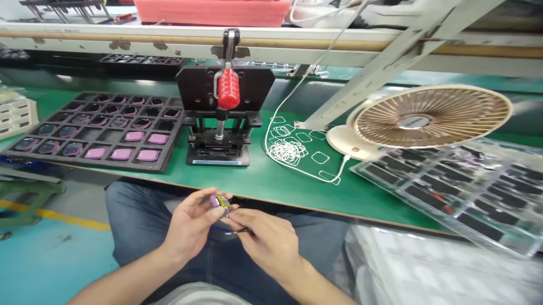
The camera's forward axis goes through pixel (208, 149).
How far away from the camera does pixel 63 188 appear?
3.446ft

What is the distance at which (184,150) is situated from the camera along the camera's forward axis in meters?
0.392

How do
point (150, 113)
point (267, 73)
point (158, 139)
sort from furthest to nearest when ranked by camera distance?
1. point (150, 113)
2. point (158, 139)
3. point (267, 73)

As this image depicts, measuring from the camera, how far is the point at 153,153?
33.9 cm

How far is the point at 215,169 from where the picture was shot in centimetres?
34.4

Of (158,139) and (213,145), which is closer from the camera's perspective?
(213,145)

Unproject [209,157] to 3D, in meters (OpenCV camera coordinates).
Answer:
(0.003, 0.026, 0.345)

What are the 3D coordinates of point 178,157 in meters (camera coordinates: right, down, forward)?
(-0.084, 0.029, 0.376)

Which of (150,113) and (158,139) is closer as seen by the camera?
(158,139)

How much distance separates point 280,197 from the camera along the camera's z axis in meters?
0.297

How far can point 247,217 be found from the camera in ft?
0.689

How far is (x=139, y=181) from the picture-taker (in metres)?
0.551

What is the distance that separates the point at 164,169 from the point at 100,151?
180 millimetres

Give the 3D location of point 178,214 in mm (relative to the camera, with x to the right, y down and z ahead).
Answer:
(-54, 155, 242)

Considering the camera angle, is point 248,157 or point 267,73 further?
point 248,157

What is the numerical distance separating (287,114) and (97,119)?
63.4 centimetres

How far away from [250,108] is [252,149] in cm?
16.6

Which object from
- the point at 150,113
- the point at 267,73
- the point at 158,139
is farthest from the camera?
the point at 150,113

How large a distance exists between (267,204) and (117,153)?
1.887 ft

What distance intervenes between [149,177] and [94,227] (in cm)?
89.4

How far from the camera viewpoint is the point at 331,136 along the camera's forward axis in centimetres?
38.4

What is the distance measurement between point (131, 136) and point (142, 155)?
0.311ft

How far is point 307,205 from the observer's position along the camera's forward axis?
0.956 ft
